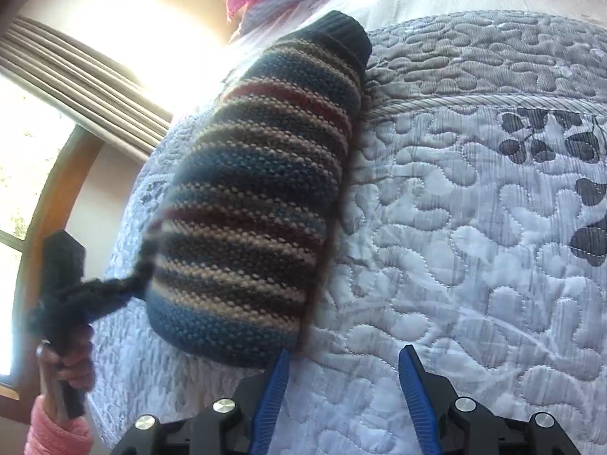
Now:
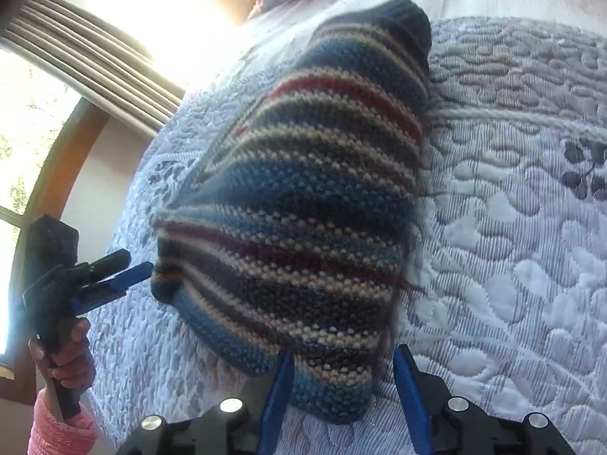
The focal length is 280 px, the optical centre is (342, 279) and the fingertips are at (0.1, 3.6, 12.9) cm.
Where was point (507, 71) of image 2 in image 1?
[447, 62]
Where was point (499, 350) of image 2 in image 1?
[440, 312]
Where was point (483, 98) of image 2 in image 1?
[424, 90]
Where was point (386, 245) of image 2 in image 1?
[313, 217]
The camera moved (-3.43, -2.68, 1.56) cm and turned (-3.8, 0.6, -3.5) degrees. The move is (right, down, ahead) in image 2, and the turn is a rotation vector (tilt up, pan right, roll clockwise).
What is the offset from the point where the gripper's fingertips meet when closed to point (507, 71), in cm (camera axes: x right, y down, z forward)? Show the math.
Match in image 1: (447, 62)
Lens distortion: too large to triangulate
Estimated depth ≈ 15.7 cm
Right of the camera ≈ 14.1 cm
Down from the camera ≈ -17.8 cm
Offset = (right, down, depth) - fingertips = (14.1, -17.8, 15.7) - (0.1, 3.6, 12.9) = (14.0, -21.4, 2.8) cm
Would the fingertips close on that exact spot? no
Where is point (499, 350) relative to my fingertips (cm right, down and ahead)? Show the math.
Match in image 1: (440, 312)
Lens distortion: too large to triangulate
Estimated depth ≈ 13.1 cm
Right of the camera ≈ 8.6 cm
Down from the camera ≈ 3.9 cm
Offset = (right, down, depth) - fingertips = (8.6, 3.9, 13.1) - (0.1, 3.6, 12.9) = (8.5, 0.3, 0.2) cm
Would the fingertips close on that exact spot? no
